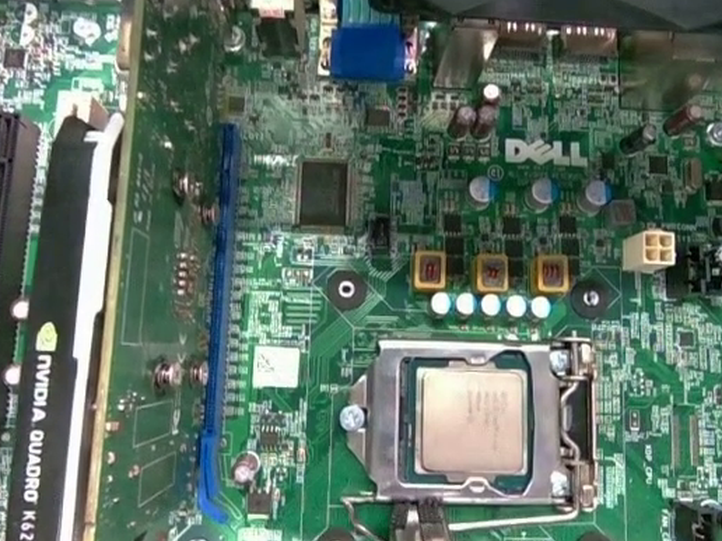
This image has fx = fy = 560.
Which of the green motherboard at 347,246 and the graphics card at 56,373 is at the greater distance from the camera?
[A] the graphics card [B] the green motherboard
=> B
Which of pixel 547,108 and pixel 7,529 is at the greater distance from the camera?
[A] pixel 7,529 [B] pixel 547,108
=> B
Which of pixel 144,380 and the cpu at 472,424 is at the greater distance from the camera?
[A] pixel 144,380 [B] the cpu at 472,424
=> B
Which of pixel 417,172 and pixel 135,524 is at the greater distance from the camera?
[A] pixel 135,524 [B] pixel 417,172
=> B
